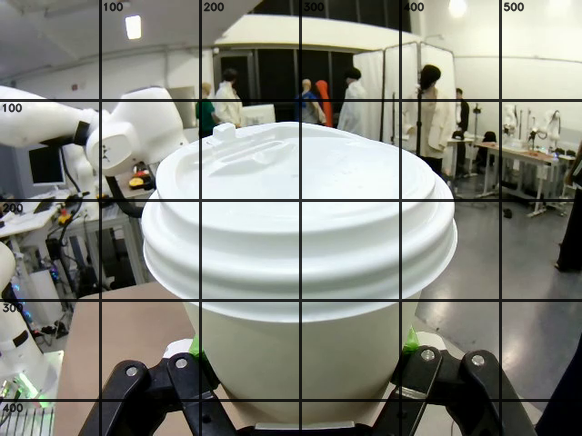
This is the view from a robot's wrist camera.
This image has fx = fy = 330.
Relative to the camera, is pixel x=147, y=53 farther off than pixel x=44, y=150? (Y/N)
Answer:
Y.
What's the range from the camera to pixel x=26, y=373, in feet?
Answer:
The camera is 2.0ft from pixel x=26, y=373.
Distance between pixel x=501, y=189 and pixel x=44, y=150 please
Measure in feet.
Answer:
Somewhere around 20.0ft.
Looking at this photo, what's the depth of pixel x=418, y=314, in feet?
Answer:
Roughly 7.1ft from the viewpoint.
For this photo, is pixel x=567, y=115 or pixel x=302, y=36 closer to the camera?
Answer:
Looks like pixel x=567, y=115.
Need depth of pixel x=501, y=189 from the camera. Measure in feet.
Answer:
Somewhere near 15.2ft.
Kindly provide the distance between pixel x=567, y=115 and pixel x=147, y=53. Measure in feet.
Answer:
Just about 24.0ft.
